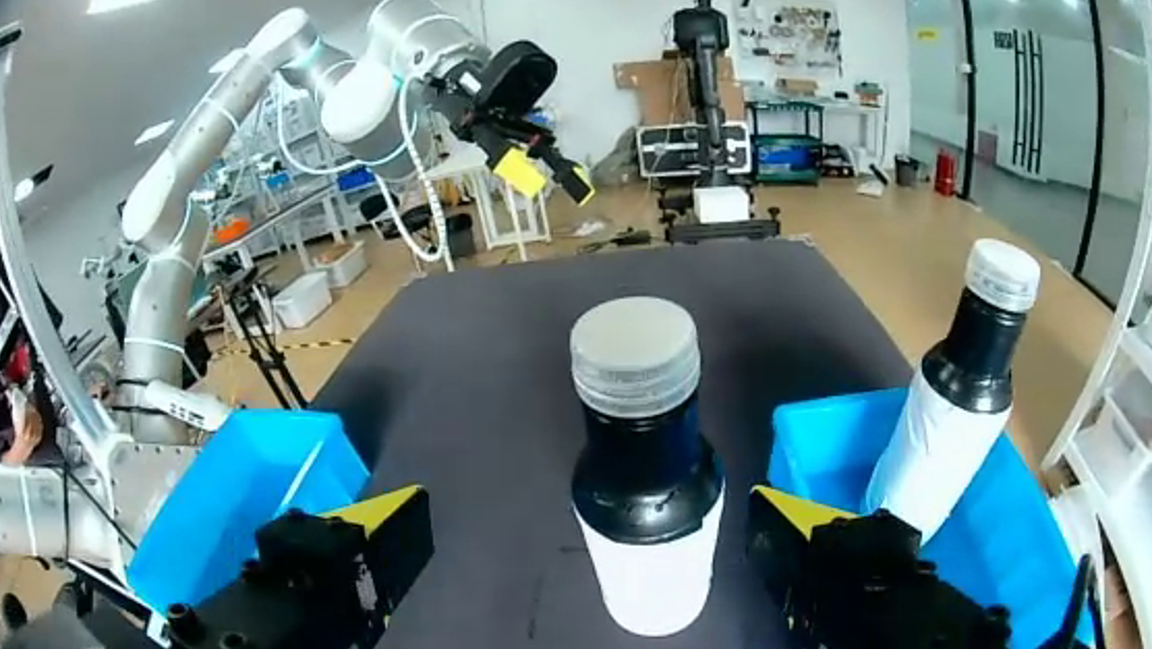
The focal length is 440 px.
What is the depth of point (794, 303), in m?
0.50
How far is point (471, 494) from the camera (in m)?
0.33
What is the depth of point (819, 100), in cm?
333.2
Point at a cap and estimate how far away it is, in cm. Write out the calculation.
Location: (635, 345)
Endpoints: (572, 357), (699, 357)
Apparent size = 699 - 572 = 127 px
True size: about 3.8 cm
Depth = focal length * true size / apparent size = 440 * 3.8 / 127 = 13.2 cm
